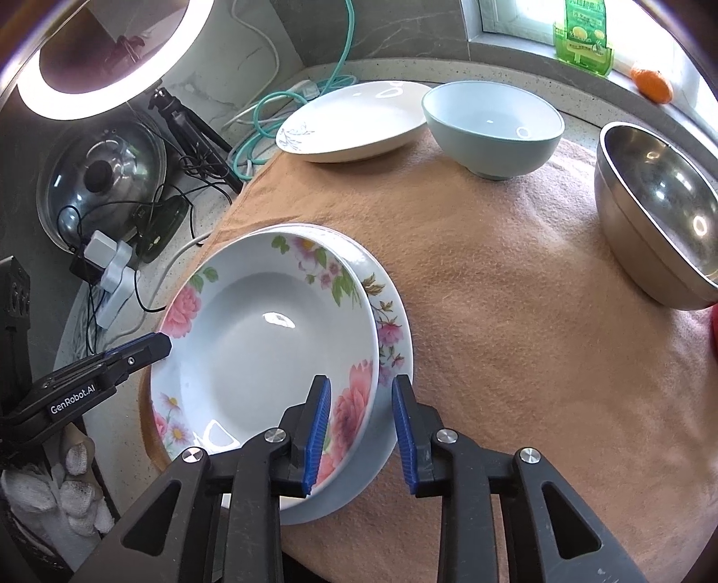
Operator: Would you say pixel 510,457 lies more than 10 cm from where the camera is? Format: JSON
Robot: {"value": false}
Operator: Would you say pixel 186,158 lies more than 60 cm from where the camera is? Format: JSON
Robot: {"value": false}
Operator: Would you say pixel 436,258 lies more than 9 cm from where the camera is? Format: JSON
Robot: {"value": true}
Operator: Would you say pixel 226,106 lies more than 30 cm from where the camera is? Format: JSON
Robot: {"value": true}
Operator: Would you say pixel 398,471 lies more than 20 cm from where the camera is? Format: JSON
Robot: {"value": false}
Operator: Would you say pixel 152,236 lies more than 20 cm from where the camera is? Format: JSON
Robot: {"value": true}
